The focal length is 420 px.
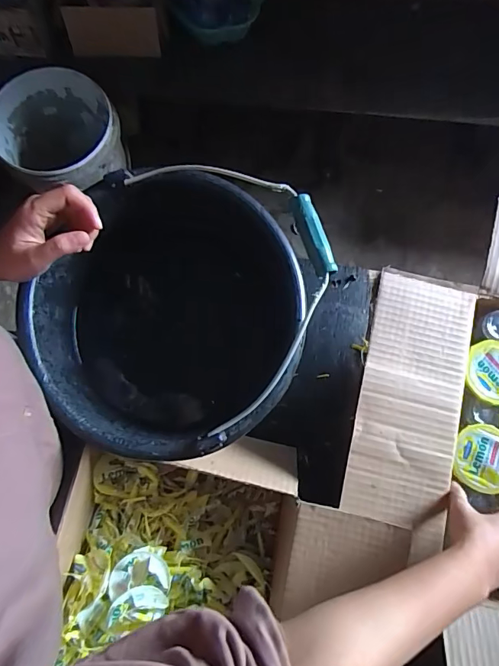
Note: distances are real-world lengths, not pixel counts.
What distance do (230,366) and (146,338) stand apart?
0.449ft

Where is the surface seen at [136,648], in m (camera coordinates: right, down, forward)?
(-0.077, 0.214, 0.288)

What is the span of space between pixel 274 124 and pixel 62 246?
112.1 centimetres

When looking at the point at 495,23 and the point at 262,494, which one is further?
the point at 495,23

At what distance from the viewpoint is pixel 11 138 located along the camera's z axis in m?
1.131

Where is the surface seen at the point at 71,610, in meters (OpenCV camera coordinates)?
(-0.194, 0.303, 0.464)

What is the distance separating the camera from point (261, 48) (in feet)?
3.753

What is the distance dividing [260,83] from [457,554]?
1.252 meters

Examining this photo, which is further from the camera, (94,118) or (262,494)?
(94,118)

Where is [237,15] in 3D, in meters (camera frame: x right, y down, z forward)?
(-0.030, -0.813, 1.090)

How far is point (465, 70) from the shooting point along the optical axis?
104.7 centimetres

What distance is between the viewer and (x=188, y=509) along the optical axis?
20.82 inches

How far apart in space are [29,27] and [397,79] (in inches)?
37.38

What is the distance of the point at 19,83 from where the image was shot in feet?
3.600

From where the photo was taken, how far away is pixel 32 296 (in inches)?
15.81

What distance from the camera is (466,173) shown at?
4.403ft

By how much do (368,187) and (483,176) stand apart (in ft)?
1.131

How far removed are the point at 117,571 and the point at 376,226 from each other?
1.254 m

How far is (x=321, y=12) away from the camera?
1.023 metres

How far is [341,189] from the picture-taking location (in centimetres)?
140.3

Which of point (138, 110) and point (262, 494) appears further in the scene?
point (138, 110)

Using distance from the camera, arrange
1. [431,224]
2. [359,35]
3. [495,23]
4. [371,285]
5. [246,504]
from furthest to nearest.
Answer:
[431,224] > [359,35] > [495,23] > [371,285] > [246,504]

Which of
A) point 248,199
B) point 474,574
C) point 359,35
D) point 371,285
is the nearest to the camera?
point 474,574
